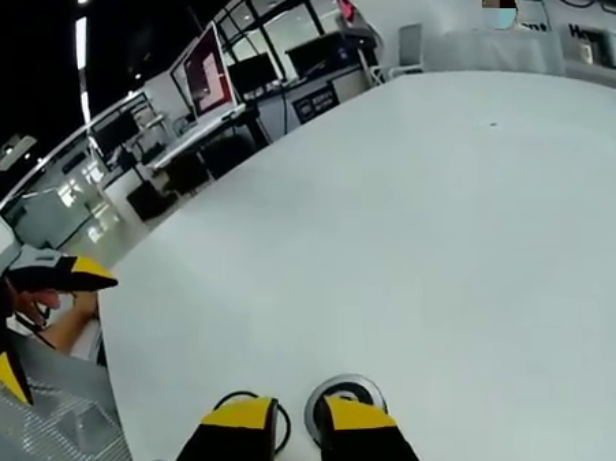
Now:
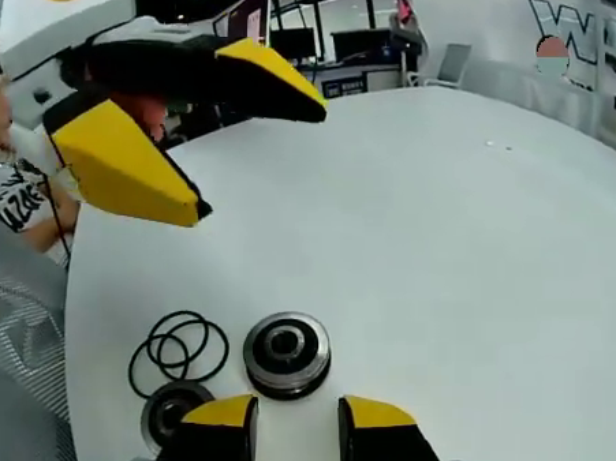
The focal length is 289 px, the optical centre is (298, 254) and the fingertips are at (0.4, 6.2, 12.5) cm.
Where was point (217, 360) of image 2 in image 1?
[283, 432]
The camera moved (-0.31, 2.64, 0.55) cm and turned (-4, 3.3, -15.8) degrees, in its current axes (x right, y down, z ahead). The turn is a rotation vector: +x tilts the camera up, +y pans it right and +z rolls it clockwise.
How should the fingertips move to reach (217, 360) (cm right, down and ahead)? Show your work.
Match in image 1: (283, 432)
Lens distortion: too large to triangulate
Depth by eye ≈ 15.2 cm
Right of the camera ≈ -4.6 cm
Down from the camera ≈ 6.0 cm
Offset = (right, down, depth) − fingertips = (-4.6, 6.0, 15.2) − (0.4, 6.2, 12.5) = (-5.0, -0.2, 2.7) cm
Between the fingers? no
